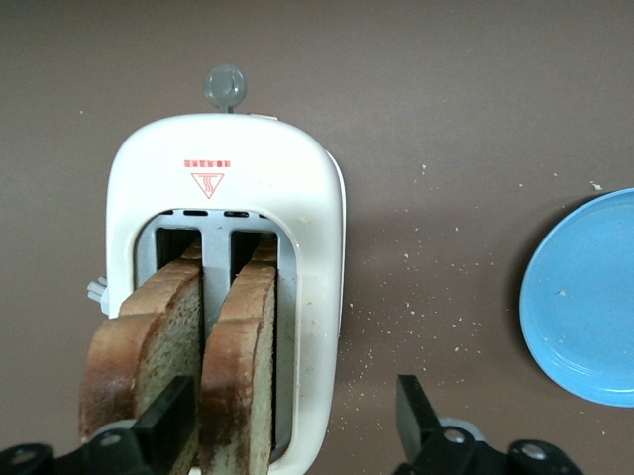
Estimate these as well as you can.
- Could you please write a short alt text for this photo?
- A robot gripper above a toaster with bread in its slots, beside a plate on a crumb-strewn surface.
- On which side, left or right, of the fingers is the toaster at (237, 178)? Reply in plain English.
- I'm going with left.
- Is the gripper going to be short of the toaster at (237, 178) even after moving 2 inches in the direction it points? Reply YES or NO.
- NO.
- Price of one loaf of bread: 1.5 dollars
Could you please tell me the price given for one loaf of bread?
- 1.5 dollars
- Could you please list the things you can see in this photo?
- There is a toaster holding two slices of bread, a plate, scattered crumbs and two gripper fingers.
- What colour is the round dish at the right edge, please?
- Bright blue
